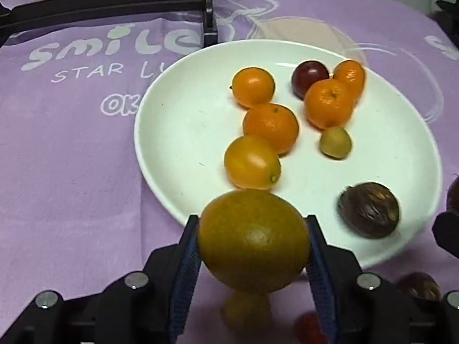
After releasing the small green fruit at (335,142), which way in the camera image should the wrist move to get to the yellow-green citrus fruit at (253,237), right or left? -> Left
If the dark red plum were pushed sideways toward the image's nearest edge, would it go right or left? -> Right
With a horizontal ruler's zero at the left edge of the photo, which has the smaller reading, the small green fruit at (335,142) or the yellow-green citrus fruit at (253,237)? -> The yellow-green citrus fruit
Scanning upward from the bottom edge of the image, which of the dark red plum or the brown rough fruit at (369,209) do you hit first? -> The brown rough fruit
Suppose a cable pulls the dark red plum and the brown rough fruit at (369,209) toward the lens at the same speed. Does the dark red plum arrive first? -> No
